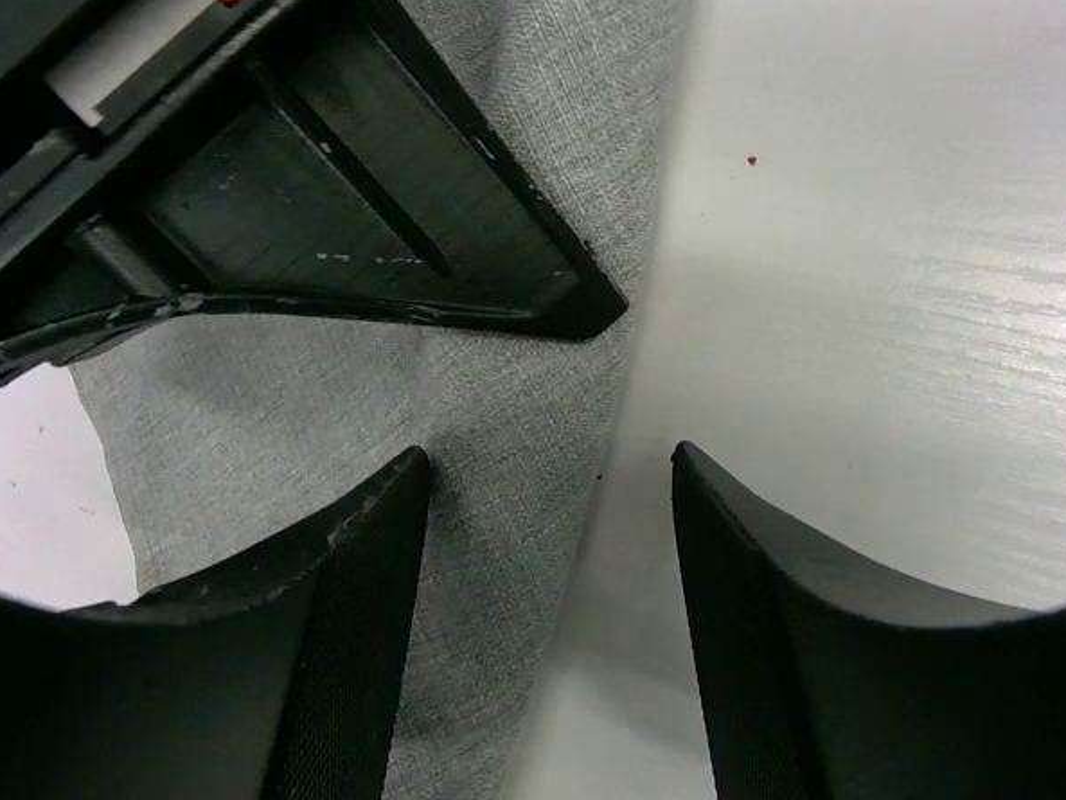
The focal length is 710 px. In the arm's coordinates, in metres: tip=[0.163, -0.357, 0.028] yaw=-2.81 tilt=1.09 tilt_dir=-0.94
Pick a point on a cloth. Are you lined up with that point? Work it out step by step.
Cloth: at (491, 389)
Spot straight below the gripper: (568, 459)
Error right in the image: about -0.014 m
Error up in the image: about 0.017 m
Image right, in the arm's axes = (cos(yaw), sin(yaw)) = (cos(-2.81), sin(-2.81)) = (-0.946, -0.326)
Image up, in the arm's axes = (-sin(yaw), cos(yaw)) = (0.326, -0.946)
Move = error right * image right + error up * image up = -0.014 * (-0.946, -0.326) + 0.017 * (0.326, -0.946) = (0.019, -0.012) m
Goal = tip + move = (0.163, -0.357) + (0.019, -0.012) = (0.182, -0.369) m
Length of the move = sqrt(0.019^2 + (-0.012)^2) = 0.022 m
Lined up (within 0.02 m)? 0.022 >= 0.02, so no
